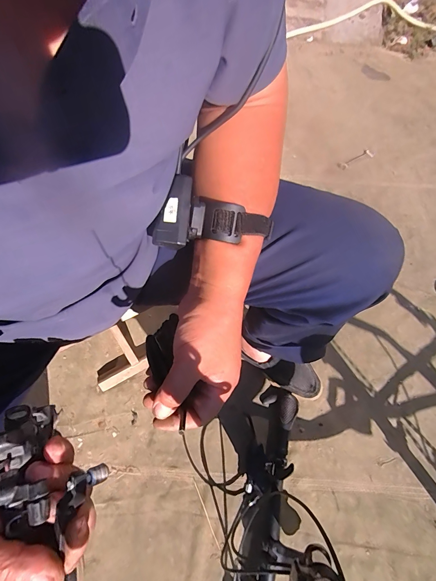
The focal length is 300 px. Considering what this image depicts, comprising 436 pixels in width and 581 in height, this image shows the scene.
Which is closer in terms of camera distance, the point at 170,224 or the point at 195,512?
the point at 170,224

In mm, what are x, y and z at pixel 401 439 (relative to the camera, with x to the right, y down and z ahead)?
(404, 330, 658)

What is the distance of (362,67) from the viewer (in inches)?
53.99

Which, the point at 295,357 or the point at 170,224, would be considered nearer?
the point at 170,224

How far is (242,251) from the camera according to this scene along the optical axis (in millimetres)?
284

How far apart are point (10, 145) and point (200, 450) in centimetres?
65.2

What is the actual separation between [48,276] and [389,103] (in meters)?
1.55

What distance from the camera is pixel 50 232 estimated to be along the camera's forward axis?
199 millimetres

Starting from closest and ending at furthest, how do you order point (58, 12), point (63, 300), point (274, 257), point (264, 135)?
point (58, 12) → point (63, 300) → point (264, 135) → point (274, 257)

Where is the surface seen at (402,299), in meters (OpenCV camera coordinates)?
(0.492, 0.023, 0.796)

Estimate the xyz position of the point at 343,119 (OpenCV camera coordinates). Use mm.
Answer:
(522, -711, 1243)

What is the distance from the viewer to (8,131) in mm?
152

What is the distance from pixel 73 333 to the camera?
31.0 cm

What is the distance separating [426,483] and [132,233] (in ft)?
2.51

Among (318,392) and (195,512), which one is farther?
(318,392)

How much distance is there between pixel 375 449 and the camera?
64.6 centimetres

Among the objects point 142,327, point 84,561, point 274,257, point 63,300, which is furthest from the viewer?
point 142,327

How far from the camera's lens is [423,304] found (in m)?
0.79

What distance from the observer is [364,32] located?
4.734 ft

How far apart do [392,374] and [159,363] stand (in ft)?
2.11

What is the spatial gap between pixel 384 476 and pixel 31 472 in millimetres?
683

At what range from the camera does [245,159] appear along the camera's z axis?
296 mm

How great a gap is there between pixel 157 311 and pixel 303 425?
438mm
